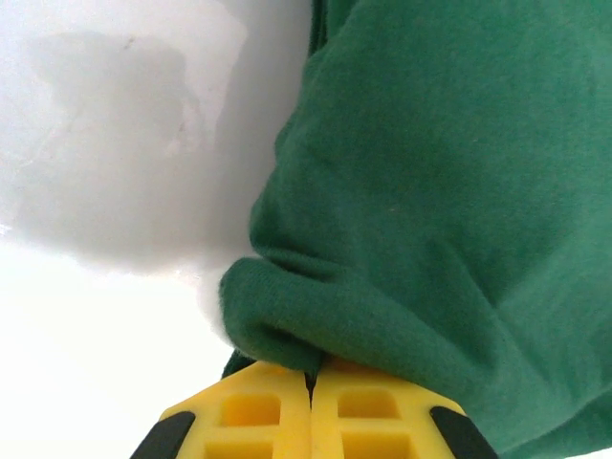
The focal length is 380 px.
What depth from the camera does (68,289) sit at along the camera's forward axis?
0.331 feet

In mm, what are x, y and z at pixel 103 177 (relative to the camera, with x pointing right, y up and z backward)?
(-52, 13, -96)

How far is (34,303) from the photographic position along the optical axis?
9.9 centimetres

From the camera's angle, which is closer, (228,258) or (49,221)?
(49,221)

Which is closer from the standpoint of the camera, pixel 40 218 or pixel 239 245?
pixel 40 218

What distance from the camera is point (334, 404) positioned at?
65 millimetres

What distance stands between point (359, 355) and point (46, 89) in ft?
0.294

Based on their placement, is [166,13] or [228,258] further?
[228,258]

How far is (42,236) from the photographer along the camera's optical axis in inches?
3.71

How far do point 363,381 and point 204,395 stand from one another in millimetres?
30

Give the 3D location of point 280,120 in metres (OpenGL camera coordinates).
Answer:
(-0.007, 0.032, -0.109)

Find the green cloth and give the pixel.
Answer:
[429, 190]

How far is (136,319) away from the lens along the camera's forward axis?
4.39 inches

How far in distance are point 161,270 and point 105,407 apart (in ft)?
0.162

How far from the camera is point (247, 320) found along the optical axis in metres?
0.065

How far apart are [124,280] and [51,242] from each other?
0.068 ft

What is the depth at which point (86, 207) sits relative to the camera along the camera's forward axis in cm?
9.6

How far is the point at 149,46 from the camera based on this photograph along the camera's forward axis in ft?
0.296
